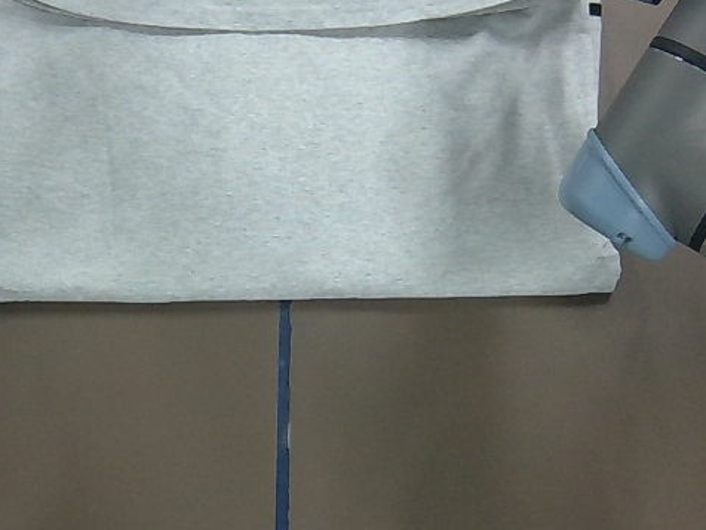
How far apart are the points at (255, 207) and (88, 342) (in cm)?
17.8
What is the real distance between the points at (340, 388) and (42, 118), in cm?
34.5
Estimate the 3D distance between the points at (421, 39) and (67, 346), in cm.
41.3
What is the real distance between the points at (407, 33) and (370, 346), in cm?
29.5
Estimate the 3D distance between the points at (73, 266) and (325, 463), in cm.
25.8
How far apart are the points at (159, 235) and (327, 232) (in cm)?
14.0
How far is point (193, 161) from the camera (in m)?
0.890
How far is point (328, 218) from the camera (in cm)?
87.0
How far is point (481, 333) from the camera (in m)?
0.845
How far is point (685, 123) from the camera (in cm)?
57.1
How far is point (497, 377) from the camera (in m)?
0.831
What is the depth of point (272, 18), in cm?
93.3
